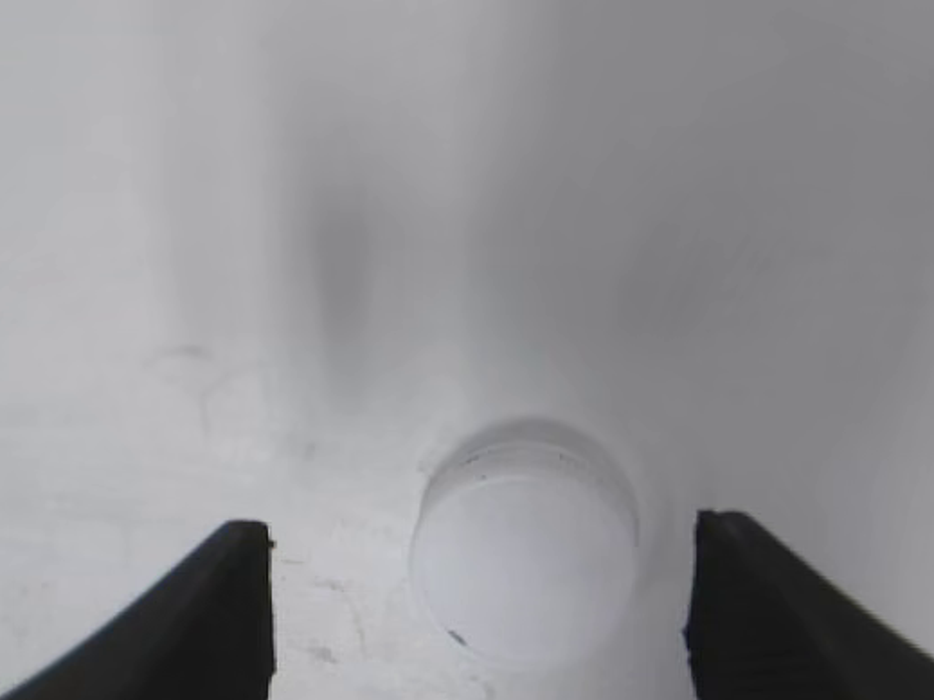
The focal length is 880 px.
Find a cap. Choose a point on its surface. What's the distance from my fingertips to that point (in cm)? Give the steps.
Where the fingertips would meet: at (483, 584), depth ≈ 12.1 cm
Cap: at (524, 537), depth ≈ 15.6 cm
Ahead = object depth − fingertip depth = 15.6 − 12.1 = 3.5 cm
Right of the fingertips ≈ 0.7 cm
Down from the fingertips ≈ -0.1 cm
Straight-line distance = √(ahead² + right² + down²) = √(3.5² + 0.7² + (-0.1)²) = 3.6 cm
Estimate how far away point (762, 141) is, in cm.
13.2
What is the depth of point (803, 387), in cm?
14.4
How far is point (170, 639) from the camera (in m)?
0.087
